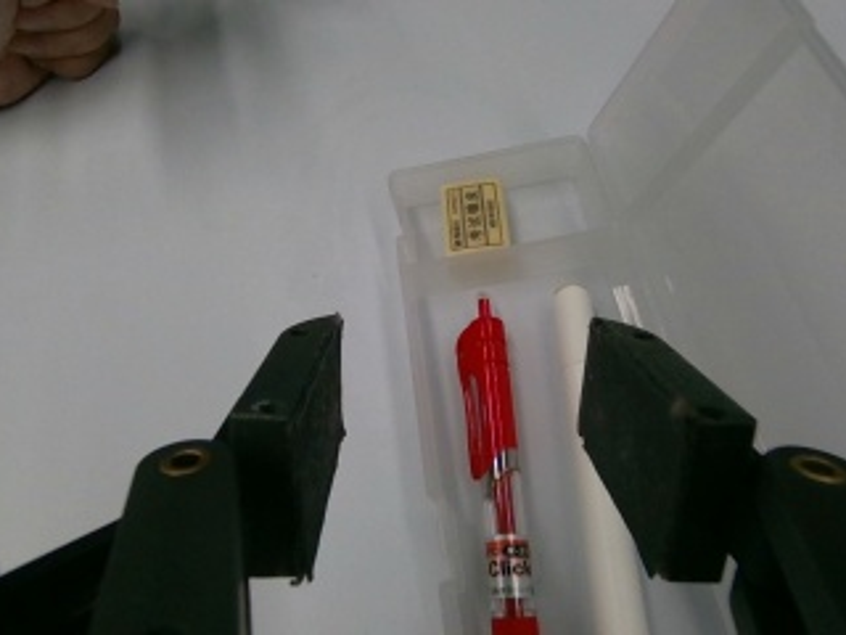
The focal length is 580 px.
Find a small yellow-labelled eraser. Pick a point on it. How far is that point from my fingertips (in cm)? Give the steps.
Where the fingertips would meet: pixel (451, 351), depth: about 11.2 cm
Small yellow-labelled eraser: pixel (474, 215), depth: about 20.2 cm
Forward = object depth - fingertip depth = 20.2 - 11.2 = 9.0 cm
Right of the fingertips: about 1.5 cm
Down from the fingertips: about -4.2 cm
Straight-line distance = sqrt(forward^2 + right^2 + down^2) = sqrt(9.0^2 + 1.5^2 + (-4.2)^2) = 10.0 cm
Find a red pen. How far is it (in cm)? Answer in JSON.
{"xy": [490, 437], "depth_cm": 16.6}
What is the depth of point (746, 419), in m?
0.067
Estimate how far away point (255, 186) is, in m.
0.245
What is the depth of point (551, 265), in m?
0.202
